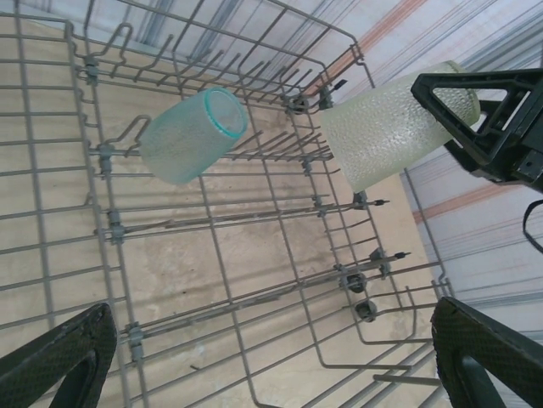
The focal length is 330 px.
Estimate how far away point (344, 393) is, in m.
0.46
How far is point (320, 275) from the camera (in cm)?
51.9
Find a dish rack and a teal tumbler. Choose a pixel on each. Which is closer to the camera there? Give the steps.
Dish rack: at (306, 339), depth ≈ 45.8 cm
Teal tumbler: at (198, 129), depth ≈ 31.2 cm
Depths: 31.2 < 45.8
Answer: teal tumbler
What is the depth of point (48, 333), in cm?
7.3
